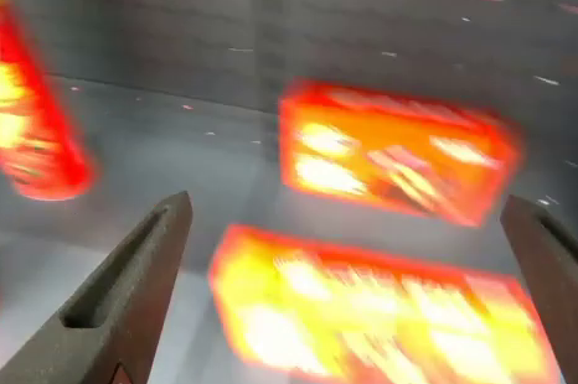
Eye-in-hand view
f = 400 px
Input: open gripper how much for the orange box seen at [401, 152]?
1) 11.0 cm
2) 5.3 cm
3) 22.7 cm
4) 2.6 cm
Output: 1
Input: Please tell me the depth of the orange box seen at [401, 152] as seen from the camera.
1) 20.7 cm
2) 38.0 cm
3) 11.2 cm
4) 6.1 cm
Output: 2
